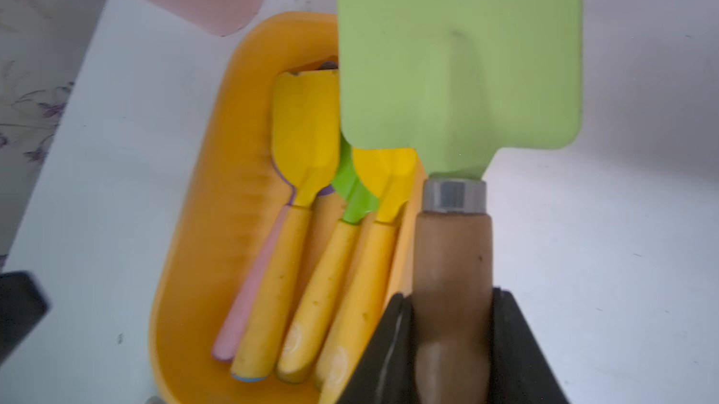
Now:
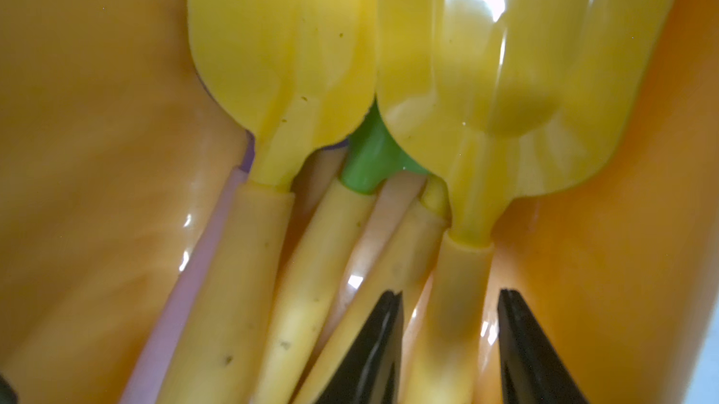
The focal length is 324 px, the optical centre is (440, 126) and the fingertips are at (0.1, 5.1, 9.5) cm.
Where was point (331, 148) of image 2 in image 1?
[330, 190]
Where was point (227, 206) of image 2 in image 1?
[286, 219]
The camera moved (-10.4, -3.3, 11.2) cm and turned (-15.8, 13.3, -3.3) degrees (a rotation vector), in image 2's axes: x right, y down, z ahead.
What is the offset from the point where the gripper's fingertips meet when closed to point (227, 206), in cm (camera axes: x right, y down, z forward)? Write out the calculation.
Match in image 1: (286, 219)
Lens distortion: small, but non-square pixels can throw off triangulation
Estimated depth ≈ 11.1 cm
Right of the camera = (x − centre x) × depth / focal length = (227 − 440) × 11.1 / 324 = -7.3 cm
Down from the camera = (y − centre y) × depth / focal length = (206 − 126) × 11.1 / 324 = 2.7 cm
Offset = (right, down, depth) − fingertips = (-7.3, 2.7, 11.1) − (0.1, 5.1, 9.5) = (-7.4, -2.4, 1.6) cm
Between the fingers? no
